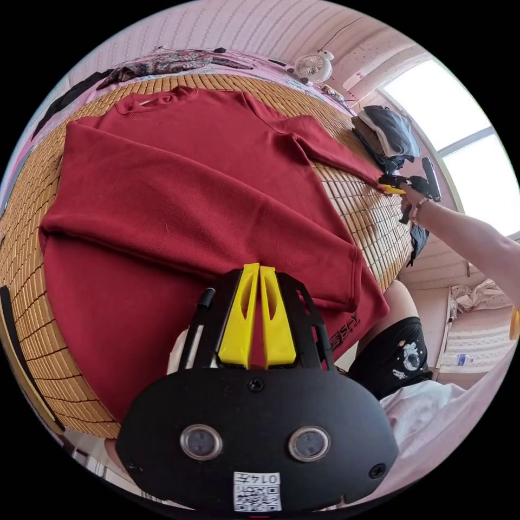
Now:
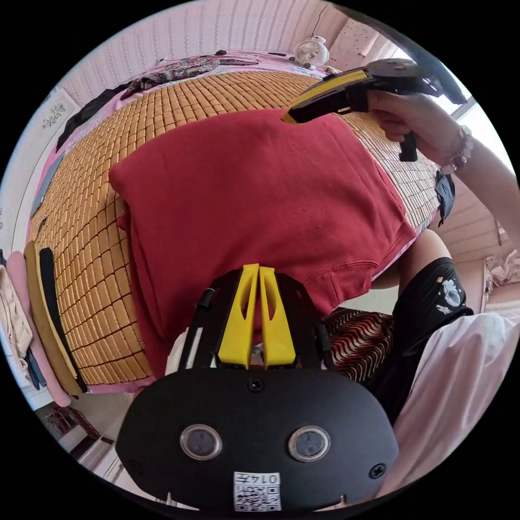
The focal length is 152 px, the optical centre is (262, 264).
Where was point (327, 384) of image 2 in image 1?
on the gripper
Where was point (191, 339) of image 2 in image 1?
on the gripper
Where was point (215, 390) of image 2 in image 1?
on the gripper
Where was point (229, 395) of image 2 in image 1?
on the gripper
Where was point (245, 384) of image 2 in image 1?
on the gripper
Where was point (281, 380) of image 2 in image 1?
on the gripper
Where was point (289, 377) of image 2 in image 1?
on the gripper
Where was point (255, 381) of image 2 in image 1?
on the gripper
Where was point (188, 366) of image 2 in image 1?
on the gripper
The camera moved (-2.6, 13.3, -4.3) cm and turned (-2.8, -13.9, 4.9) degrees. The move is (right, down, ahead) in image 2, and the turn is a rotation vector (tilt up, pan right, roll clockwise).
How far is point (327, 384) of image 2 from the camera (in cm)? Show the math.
Match in image 1: it moves with the camera, so can't triangulate
Depth by eye: about 4.4 cm
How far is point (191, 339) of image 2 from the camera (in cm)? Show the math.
Match in image 1: it moves with the camera, so can't triangulate
Depth by eye: about 6.5 cm
